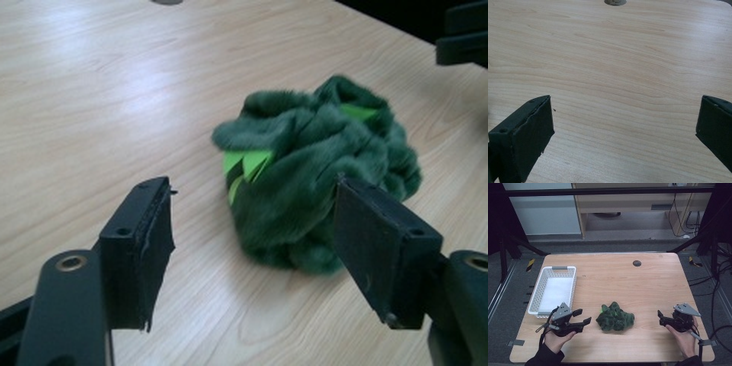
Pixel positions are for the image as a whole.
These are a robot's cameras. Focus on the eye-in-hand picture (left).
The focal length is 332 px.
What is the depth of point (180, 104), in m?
0.30
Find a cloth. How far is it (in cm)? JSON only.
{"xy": [320, 179], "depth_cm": 16.1}
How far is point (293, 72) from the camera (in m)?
0.36
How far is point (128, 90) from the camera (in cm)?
30.6
